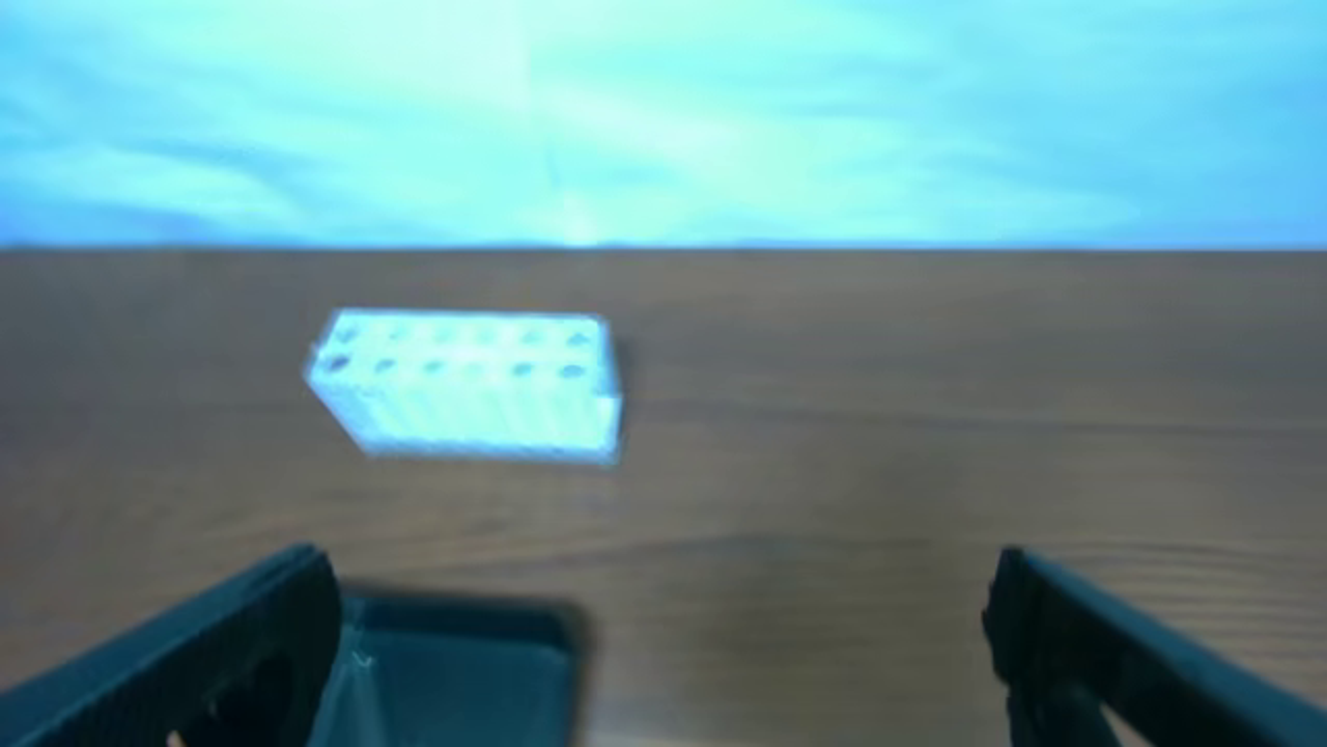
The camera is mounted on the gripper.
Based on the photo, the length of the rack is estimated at 19 centimetres.
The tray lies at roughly 39 centimetres from the camera.
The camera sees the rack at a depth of 42 centimetres.
